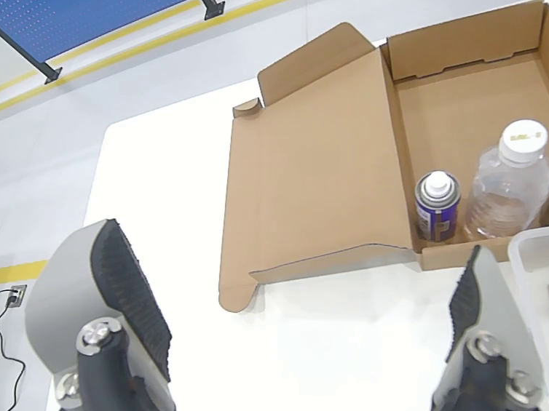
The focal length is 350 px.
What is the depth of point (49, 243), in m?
1.805
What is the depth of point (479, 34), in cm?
46.1
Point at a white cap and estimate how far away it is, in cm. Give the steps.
Location: (525, 140)
Edges: (523, 119), (523, 163)
Apparent size = 163 - 119 = 44 px
Real size ≈ 3.3 cm
Distance from the camera = focal length × real size / apparent size = 350 × 3.3 / 44 = 26.2 cm
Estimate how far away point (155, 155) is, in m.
0.641
